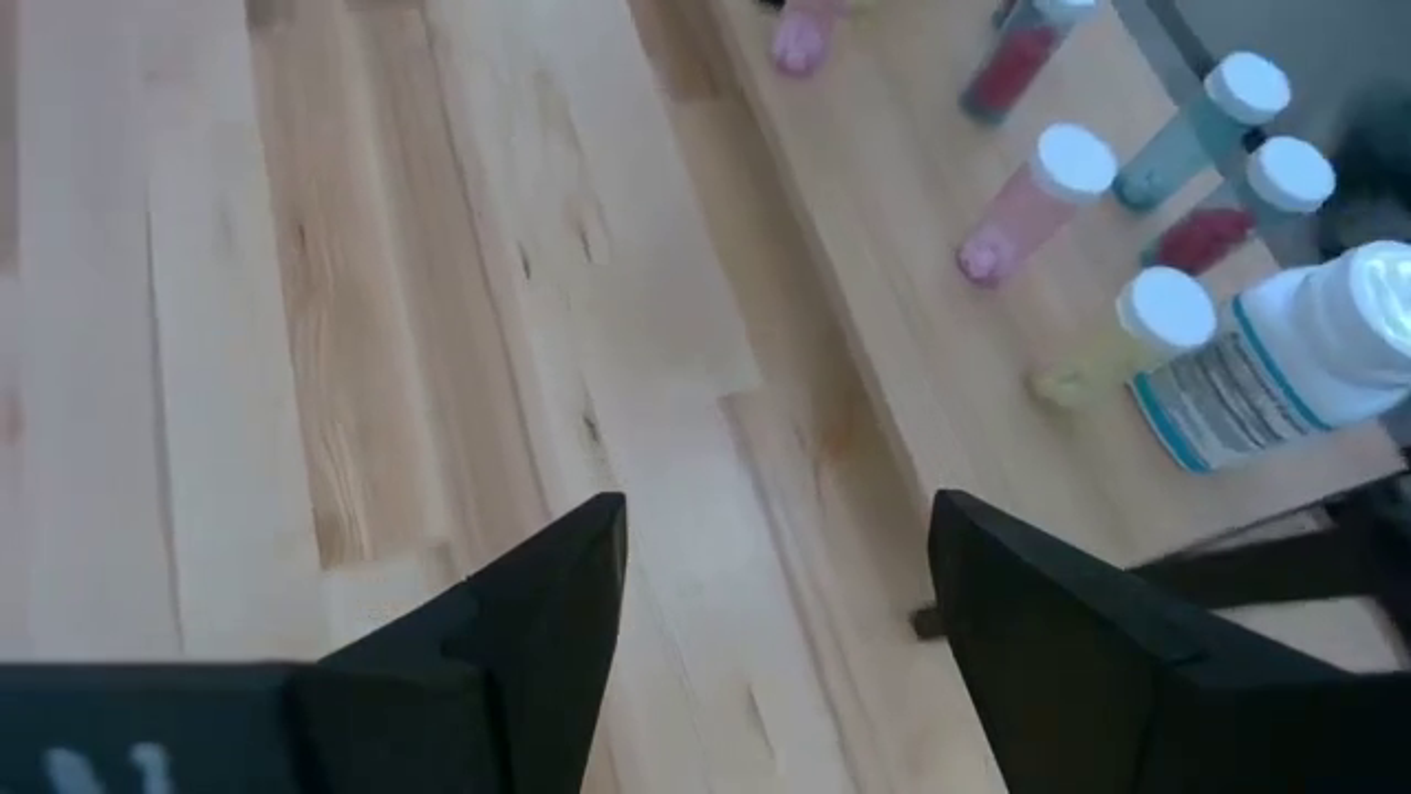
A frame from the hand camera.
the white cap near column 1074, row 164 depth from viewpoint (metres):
0.222
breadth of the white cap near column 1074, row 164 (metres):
0.026
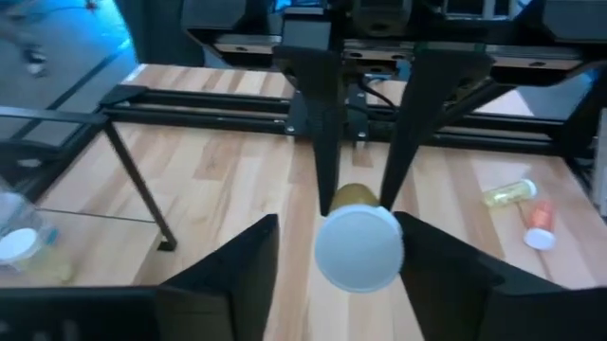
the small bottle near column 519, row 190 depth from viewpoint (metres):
0.395
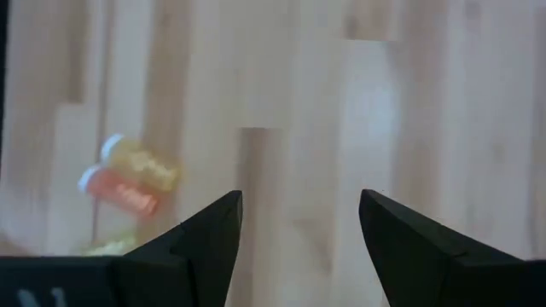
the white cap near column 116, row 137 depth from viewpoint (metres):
0.253
